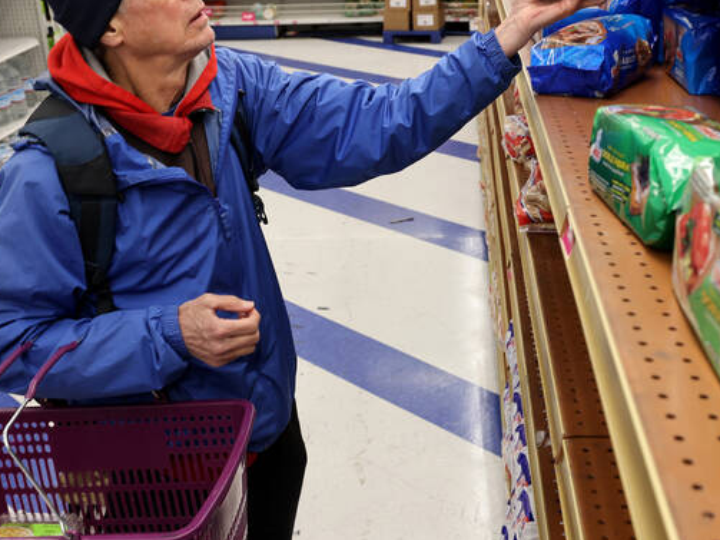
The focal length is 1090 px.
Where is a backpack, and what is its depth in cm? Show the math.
Pixel: (102, 184)
Endpoints: (60, 179), (262, 196)
Size in the image = √((262 − 60)² + (196 − 179)²) = 203 px
Actual size ≈ 23.7 cm
Depth = focal length × actual size ÷ size in the image = 1090 × 23.7 ÷ 203 = 127.3 cm
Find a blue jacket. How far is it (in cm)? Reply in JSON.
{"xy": [196, 229], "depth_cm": 136.3}
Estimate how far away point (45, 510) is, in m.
1.454
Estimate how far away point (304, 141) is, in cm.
156.6
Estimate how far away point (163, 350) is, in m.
1.263
